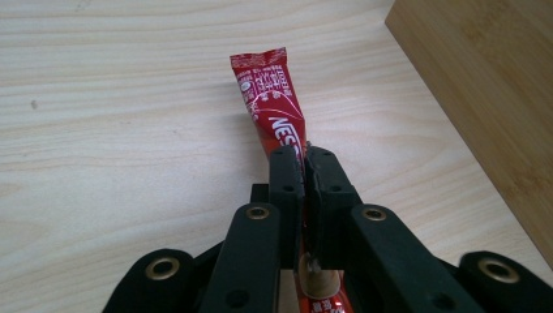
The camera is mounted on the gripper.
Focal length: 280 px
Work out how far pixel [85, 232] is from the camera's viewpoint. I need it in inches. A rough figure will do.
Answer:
4
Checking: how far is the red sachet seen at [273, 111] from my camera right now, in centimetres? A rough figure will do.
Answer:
11
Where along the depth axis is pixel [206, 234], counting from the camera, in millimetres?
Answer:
120
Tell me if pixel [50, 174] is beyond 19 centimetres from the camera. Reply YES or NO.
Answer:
NO
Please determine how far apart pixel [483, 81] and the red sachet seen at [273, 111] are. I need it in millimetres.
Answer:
117
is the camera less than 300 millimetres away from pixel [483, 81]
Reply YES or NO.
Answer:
YES
